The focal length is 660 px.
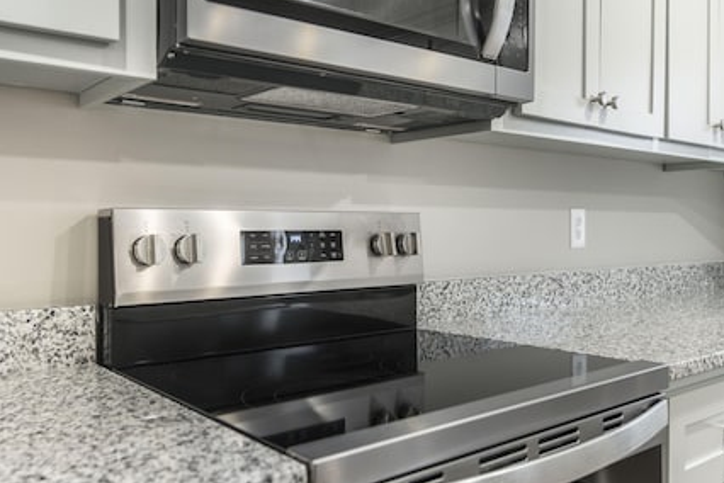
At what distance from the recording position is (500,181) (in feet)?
5.60

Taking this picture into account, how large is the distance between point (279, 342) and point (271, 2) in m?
0.59

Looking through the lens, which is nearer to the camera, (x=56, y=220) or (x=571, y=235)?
(x=56, y=220)

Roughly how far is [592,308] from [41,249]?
1400 millimetres

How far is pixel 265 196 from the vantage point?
1.26 metres

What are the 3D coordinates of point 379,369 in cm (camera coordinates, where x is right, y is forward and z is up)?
(3, 106, -20)

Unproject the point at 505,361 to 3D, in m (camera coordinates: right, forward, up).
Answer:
(0.23, 1.11, -0.19)

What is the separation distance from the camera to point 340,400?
34.2 inches

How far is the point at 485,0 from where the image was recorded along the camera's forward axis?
1127 mm

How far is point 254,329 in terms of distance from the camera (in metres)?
1.15

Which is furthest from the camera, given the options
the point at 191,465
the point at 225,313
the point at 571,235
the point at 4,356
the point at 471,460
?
the point at 571,235

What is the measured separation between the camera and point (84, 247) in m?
1.03

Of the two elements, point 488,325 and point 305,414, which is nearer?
point 305,414

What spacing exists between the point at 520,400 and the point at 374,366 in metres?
0.30

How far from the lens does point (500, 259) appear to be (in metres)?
1.70

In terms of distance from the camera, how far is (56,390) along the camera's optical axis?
2.77ft

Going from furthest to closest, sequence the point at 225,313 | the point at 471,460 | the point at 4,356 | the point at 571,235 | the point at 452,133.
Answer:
1. the point at 571,235
2. the point at 452,133
3. the point at 225,313
4. the point at 4,356
5. the point at 471,460

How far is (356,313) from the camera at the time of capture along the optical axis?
1298mm

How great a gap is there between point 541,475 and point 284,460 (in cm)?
36

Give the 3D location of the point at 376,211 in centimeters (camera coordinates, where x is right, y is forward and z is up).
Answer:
(3, 136, 6)

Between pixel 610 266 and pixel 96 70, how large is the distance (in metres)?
1.66

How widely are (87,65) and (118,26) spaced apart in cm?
6

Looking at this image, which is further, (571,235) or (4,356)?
(571,235)
